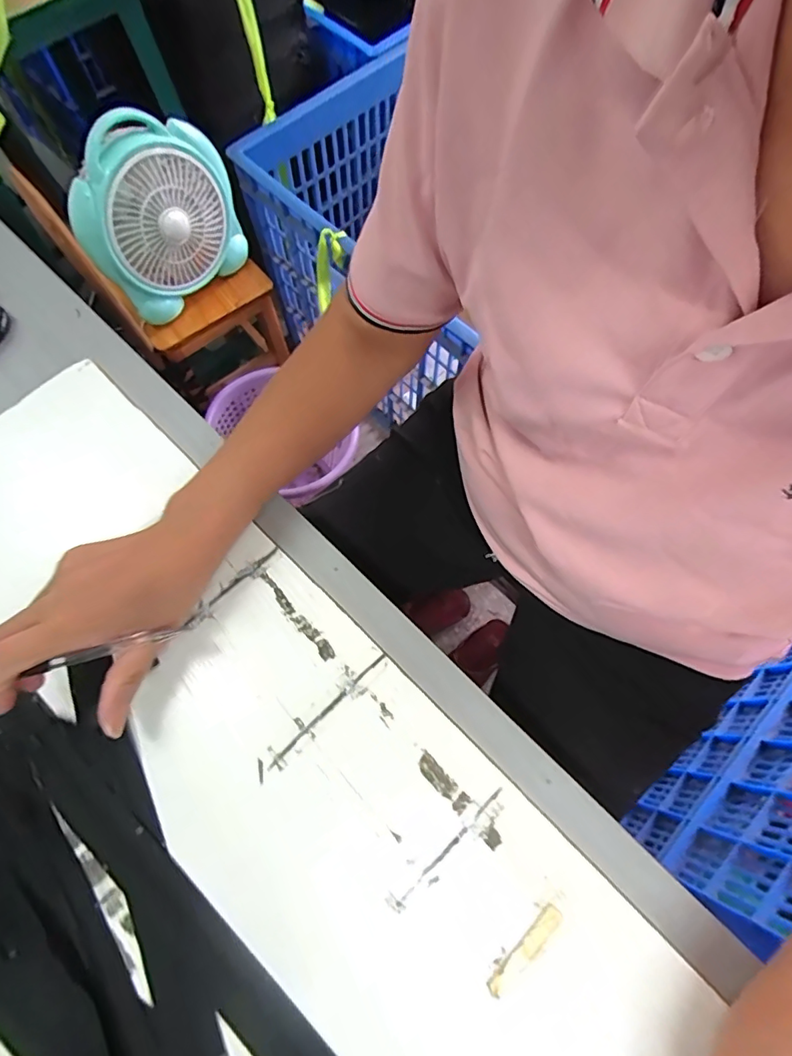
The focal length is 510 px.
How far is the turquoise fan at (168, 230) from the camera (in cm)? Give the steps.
Opposite edges: (103, 114), (228, 277)
True span ≈ 30.4 cm
Apparent span = √((228 − 103)² + (277 − 114)²) = 205 px
Distance = focal length × true span / apparent span = 510 × 30.4 / 205 = 75.6 cm
